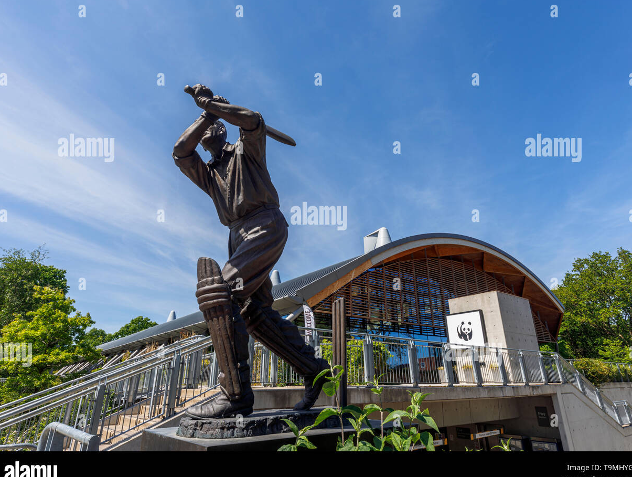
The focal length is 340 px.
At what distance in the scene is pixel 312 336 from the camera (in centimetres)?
844

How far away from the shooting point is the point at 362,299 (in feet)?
62.6

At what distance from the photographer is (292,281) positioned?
2090 cm

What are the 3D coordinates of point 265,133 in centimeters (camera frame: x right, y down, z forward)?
(-49, -103, 337)

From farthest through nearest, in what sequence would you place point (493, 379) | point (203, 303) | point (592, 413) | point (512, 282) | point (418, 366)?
point (512, 282) > point (592, 413) > point (493, 379) > point (418, 366) > point (203, 303)

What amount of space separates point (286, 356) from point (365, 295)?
1649cm

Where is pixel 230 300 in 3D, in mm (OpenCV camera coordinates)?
(-693, 507, 2793)

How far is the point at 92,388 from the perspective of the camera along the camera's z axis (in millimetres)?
5693

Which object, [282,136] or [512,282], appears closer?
[282,136]

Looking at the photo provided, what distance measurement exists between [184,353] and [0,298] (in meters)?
37.0

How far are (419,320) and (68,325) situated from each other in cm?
1821

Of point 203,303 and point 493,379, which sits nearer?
point 203,303

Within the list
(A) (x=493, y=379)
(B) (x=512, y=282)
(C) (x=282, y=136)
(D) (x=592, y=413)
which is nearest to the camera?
(C) (x=282, y=136)

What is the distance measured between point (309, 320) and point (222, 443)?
34.8 ft

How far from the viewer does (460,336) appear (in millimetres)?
14739

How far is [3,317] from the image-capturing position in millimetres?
28908

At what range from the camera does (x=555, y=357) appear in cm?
1314

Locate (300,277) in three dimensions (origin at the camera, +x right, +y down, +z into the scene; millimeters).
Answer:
(-993, 2491, 21710)

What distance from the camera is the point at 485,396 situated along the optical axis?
10112mm

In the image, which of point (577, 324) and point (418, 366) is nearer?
point (418, 366)

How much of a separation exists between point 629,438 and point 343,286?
1355 centimetres

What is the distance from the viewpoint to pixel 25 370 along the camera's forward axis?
13222mm

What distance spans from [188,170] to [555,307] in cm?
3515
